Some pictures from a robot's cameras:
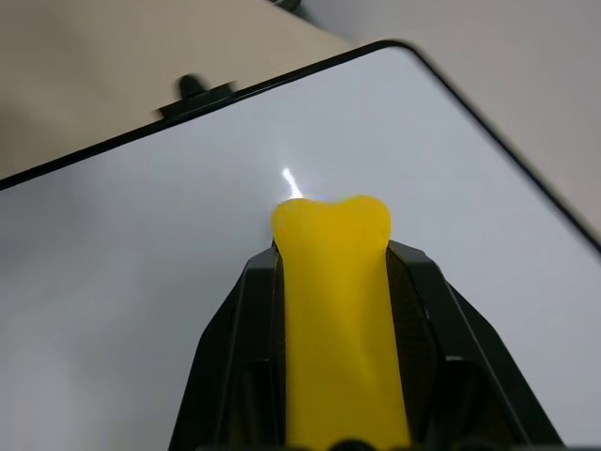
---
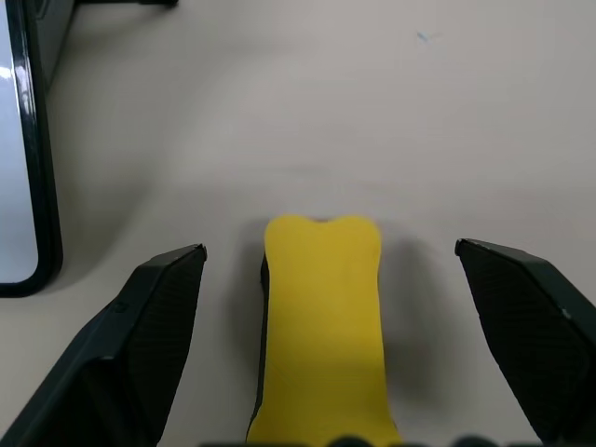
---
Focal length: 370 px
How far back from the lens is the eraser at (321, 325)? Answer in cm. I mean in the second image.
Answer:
9.4
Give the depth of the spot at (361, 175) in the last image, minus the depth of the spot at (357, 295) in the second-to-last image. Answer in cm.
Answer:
3.7
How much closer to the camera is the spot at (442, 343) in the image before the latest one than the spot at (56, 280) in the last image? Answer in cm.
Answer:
4.5
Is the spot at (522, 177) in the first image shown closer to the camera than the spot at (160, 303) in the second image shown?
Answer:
nope
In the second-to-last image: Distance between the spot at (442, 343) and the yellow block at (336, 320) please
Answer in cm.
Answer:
2.7
